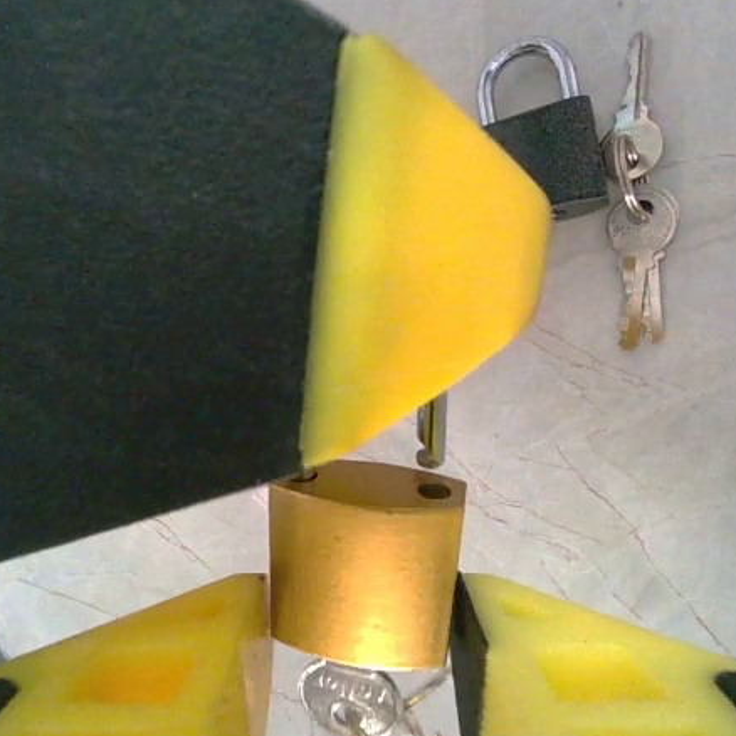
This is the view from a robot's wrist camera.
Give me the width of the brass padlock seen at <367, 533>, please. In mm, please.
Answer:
It measures about 23 millimetres.
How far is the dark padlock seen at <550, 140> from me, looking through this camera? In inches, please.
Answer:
Estimated at 6.6 inches.
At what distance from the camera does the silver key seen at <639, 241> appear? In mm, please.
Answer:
About 164 millimetres from the camera.
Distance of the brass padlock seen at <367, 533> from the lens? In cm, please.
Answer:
About 7.9 centimetres.
